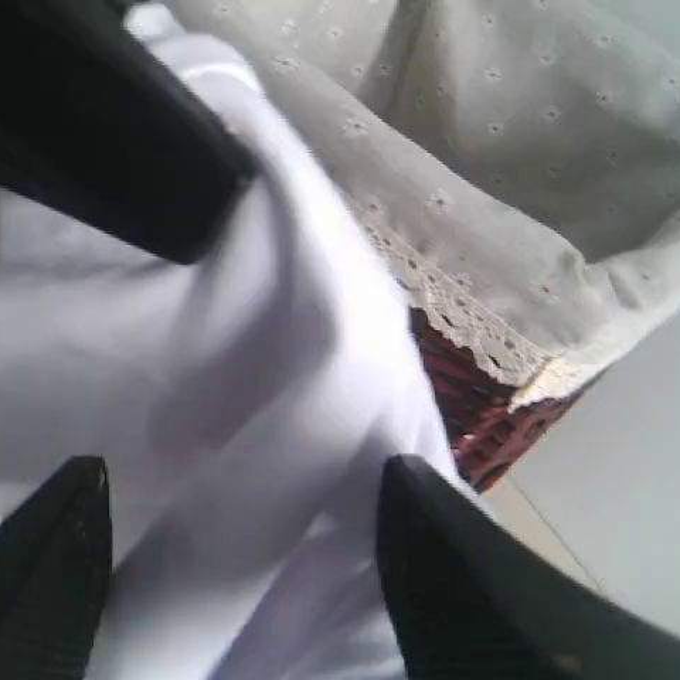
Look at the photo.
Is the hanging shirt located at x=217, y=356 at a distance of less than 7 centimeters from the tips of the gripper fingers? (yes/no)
Yes.
